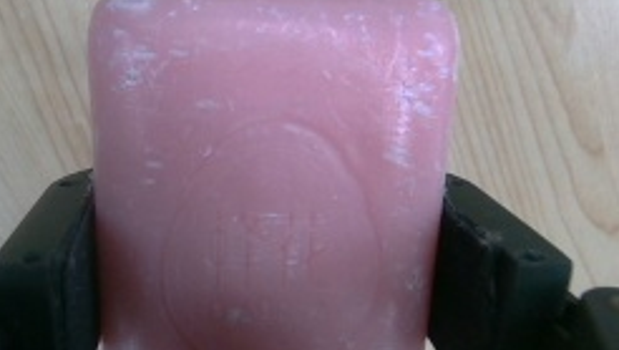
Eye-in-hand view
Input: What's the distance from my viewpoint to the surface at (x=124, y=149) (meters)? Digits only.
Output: 0.066
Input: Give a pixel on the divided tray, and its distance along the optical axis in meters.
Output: divided tray not found
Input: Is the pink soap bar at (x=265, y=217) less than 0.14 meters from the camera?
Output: yes
